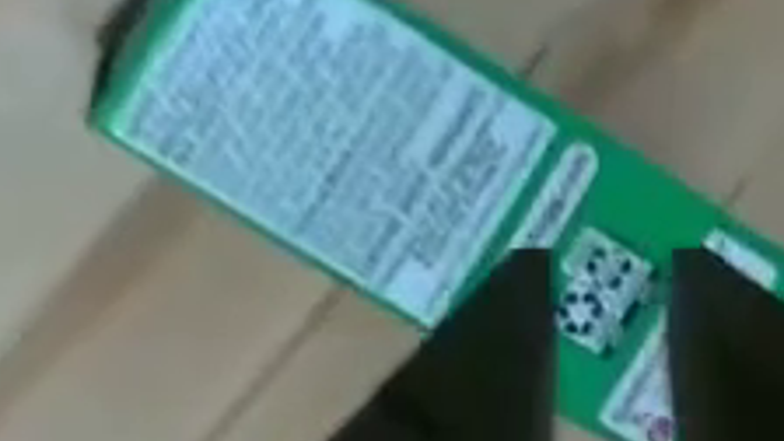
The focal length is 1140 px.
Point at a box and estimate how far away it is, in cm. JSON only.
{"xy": [288, 89], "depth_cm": 16.9}
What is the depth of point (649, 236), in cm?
18.1
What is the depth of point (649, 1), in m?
0.255
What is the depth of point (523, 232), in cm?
17.7
